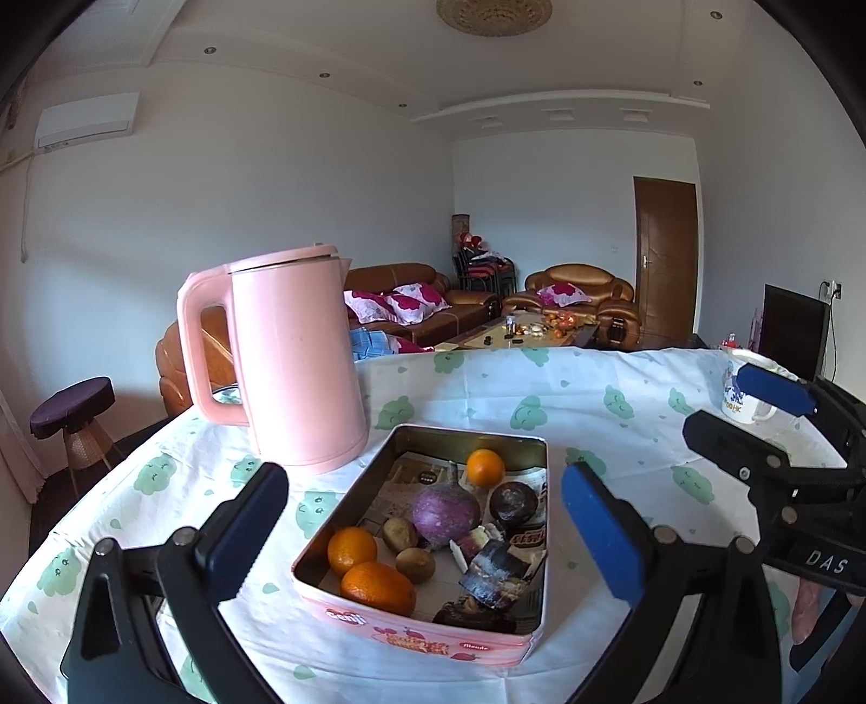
1. the smaller orange at x=485, y=468, width
Approximately 35 millimeters.
2. How far into the scene is the pink kettle at x=302, y=409, counting from the camera?
Approximately 311 millimeters.
